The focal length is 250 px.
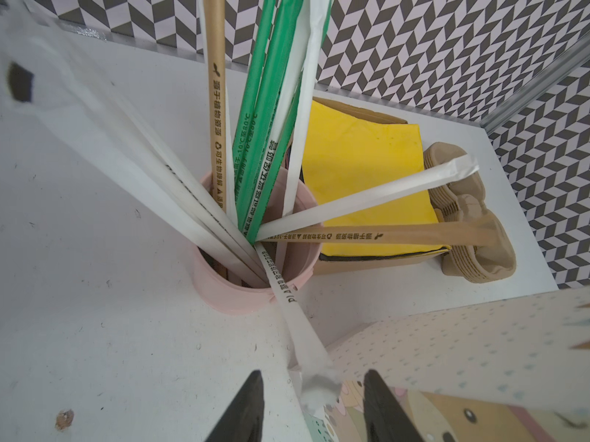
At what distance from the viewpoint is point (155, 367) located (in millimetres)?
212

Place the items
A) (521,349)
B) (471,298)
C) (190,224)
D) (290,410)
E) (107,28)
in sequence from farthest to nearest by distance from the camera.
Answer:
1. (471,298)
2. (107,28)
3. (290,410)
4. (190,224)
5. (521,349)

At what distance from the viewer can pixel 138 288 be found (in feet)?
0.769

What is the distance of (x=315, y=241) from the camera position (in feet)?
0.571

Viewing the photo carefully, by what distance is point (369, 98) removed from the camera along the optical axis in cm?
50.8

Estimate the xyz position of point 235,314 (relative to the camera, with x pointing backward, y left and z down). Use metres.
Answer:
(-0.250, 0.060, 0.092)

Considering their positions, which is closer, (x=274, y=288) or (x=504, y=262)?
(x=274, y=288)

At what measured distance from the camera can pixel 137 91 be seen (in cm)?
32.8

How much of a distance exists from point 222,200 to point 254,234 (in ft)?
0.135

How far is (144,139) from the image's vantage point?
107 mm

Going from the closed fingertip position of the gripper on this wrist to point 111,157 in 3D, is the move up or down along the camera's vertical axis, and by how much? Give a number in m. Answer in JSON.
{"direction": "up", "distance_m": 0.079}

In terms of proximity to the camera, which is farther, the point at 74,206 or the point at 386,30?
the point at 386,30

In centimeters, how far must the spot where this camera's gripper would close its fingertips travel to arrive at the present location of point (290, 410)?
18.5

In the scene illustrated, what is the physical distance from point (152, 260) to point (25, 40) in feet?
0.671

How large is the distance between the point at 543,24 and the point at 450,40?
0.179 meters

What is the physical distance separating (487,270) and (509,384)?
1.087 ft

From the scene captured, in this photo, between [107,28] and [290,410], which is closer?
[290,410]

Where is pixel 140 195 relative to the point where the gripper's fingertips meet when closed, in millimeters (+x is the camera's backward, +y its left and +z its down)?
(-16, 68, -68)

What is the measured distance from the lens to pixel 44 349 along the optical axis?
19.7 centimetres

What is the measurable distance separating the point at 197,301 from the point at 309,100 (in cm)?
20.2

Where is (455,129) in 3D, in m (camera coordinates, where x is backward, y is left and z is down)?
(-0.599, -0.395, -0.209)

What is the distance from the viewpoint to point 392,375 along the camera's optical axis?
129 mm

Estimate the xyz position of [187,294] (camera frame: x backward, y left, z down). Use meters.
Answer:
(-0.245, 0.106, 0.070)

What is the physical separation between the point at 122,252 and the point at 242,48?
31.6cm

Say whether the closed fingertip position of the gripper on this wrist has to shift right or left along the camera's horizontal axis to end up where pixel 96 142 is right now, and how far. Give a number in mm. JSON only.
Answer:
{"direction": "left", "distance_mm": 69}

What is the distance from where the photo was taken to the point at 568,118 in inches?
21.52

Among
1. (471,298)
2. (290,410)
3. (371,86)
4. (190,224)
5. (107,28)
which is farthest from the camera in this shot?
(371,86)
